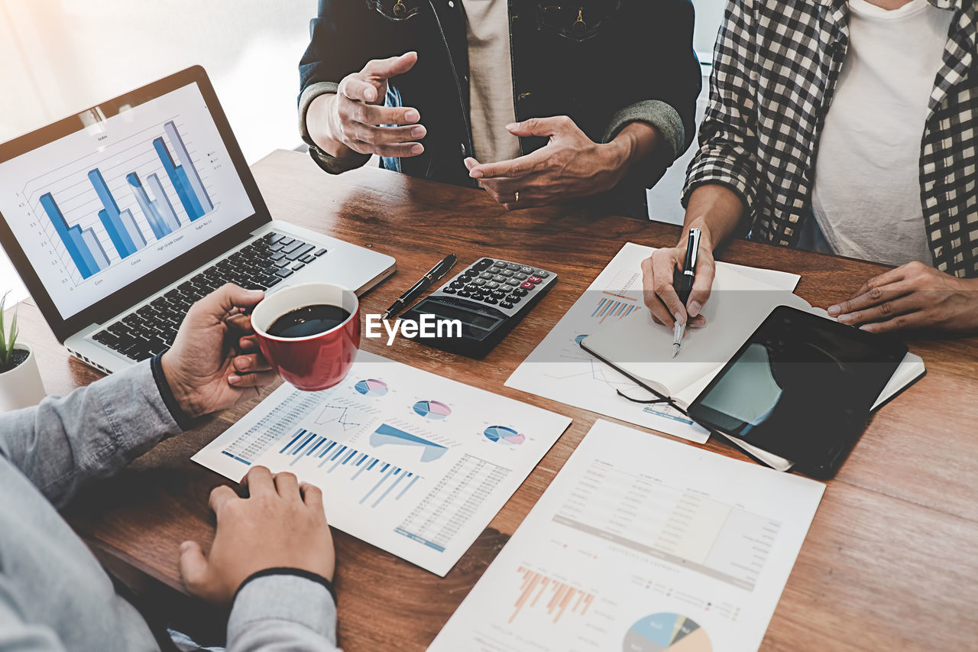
<question>Depth comparison between the tablet and the laptop keyboard: which is farther?</question>
<answer>The laptop keyboard</answer>
<question>Which one is more in the foreground, the document with charts at (639, 553) or the notebook?</question>
<answer>The document with charts</answer>
<question>With the gripper opened to 5.8 centimetres, will the tablet fit between the fingers?</question>
<answer>No</answer>
